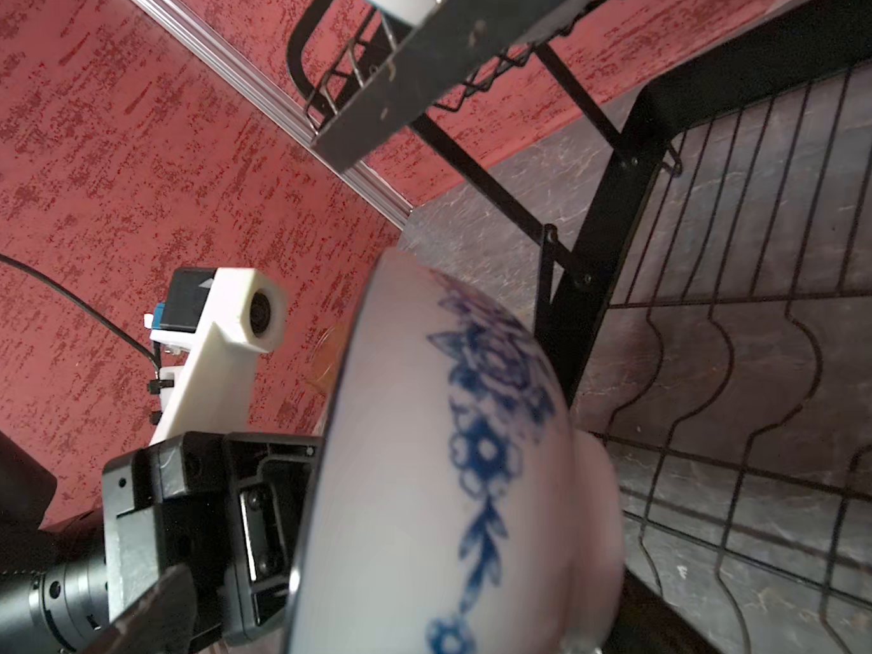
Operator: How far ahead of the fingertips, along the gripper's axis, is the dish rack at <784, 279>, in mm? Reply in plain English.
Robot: Depth-wise, along the approach, the dish rack at <784, 279> lies in front of the fingers by 157 mm.
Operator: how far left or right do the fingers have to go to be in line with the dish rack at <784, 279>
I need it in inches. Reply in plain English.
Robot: The left/right displacement of the dish rack at <784, 279> relative to the tool tip is 8.5 in right.
